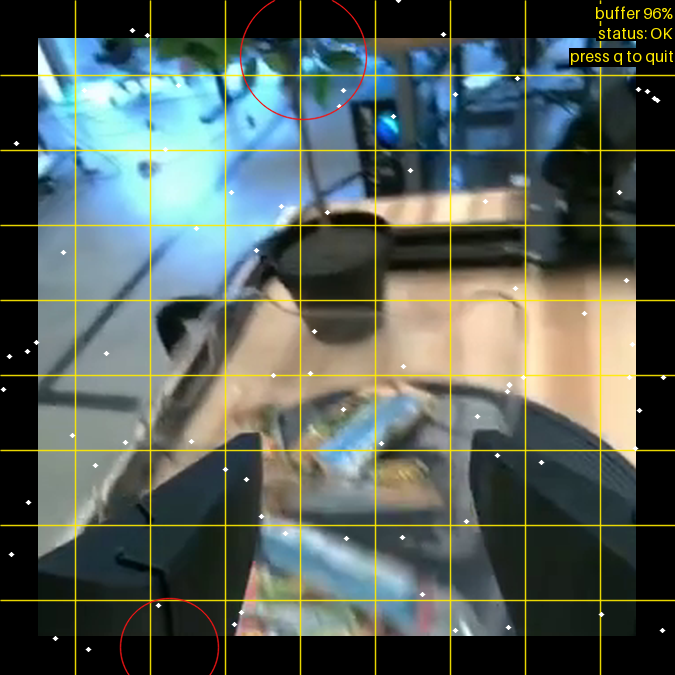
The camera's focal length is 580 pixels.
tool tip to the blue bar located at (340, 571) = 279 mm
